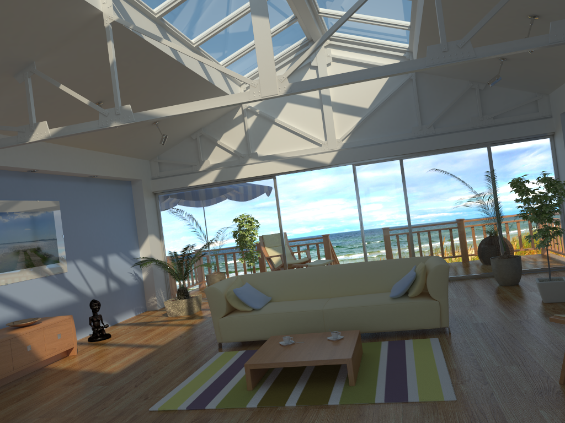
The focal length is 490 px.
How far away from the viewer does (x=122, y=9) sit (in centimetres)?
465

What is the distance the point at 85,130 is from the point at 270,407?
2847 millimetres

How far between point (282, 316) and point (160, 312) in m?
3.66

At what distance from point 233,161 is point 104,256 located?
8.37 feet

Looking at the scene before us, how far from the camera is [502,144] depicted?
7.29m

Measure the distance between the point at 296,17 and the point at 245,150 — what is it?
2.29 m

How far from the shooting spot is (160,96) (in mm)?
6410

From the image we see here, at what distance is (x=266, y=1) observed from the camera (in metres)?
3.95

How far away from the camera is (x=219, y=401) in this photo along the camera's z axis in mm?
3483

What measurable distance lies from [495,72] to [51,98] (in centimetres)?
560

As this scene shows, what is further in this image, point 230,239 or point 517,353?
point 230,239

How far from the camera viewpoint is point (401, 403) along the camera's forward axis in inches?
121

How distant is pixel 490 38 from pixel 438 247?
3.20 m

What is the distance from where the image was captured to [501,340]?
4.13 m

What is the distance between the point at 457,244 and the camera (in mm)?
7414

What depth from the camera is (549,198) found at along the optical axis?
512 centimetres

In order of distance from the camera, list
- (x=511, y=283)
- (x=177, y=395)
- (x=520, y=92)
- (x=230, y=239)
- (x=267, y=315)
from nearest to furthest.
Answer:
(x=177, y=395) → (x=267, y=315) → (x=511, y=283) → (x=520, y=92) → (x=230, y=239)

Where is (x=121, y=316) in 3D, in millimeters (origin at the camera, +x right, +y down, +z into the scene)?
(-2460, 1610, 7457)

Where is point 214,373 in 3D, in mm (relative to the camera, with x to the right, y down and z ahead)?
(-577, 1383, 4177)

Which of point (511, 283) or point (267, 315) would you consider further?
point (511, 283)

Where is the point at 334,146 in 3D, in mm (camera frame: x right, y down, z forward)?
(821, -1032, 7787)

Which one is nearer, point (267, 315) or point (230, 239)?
point (267, 315)

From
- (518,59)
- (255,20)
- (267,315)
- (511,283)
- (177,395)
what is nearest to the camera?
(177,395)
